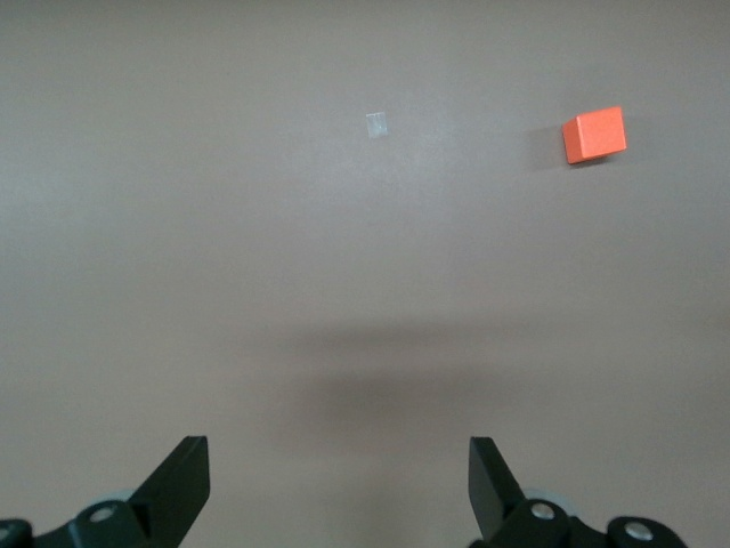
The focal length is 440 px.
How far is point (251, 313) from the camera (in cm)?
59.6
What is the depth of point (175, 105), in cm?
56.9
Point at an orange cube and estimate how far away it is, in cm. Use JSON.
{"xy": [594, 134], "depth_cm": 49.7}
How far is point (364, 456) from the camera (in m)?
0.61
